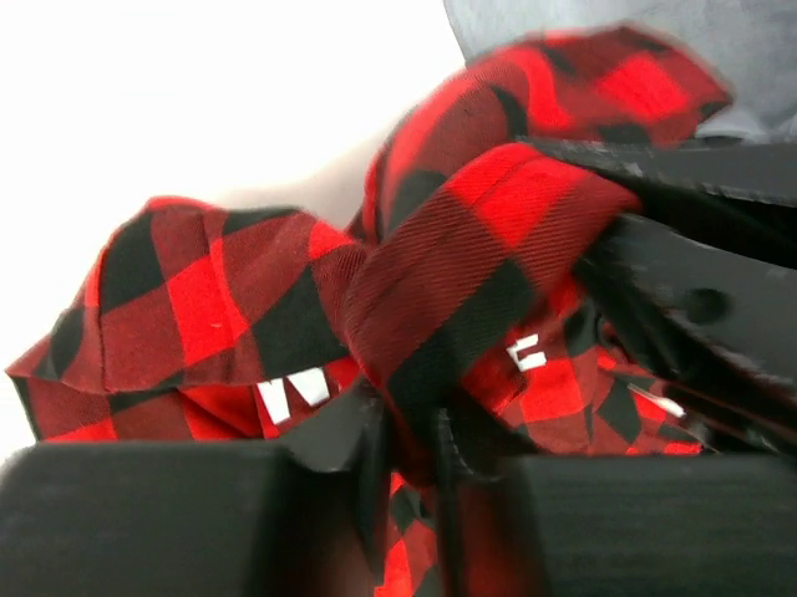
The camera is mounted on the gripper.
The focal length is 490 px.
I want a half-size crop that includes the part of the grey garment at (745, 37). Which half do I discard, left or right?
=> left
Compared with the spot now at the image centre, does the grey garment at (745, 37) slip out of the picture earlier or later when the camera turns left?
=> earlier
